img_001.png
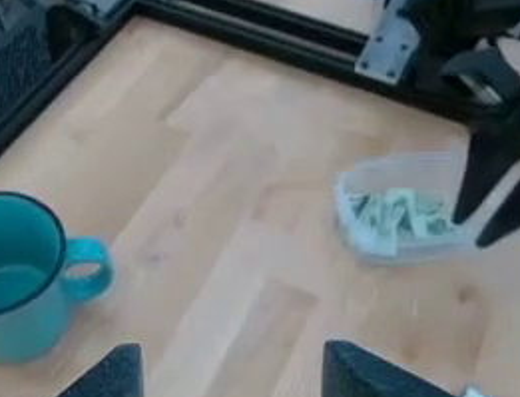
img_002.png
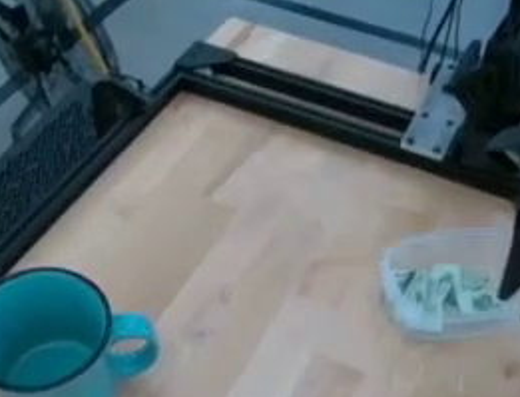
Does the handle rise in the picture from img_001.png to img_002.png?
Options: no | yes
no

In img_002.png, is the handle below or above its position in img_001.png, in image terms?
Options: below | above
below

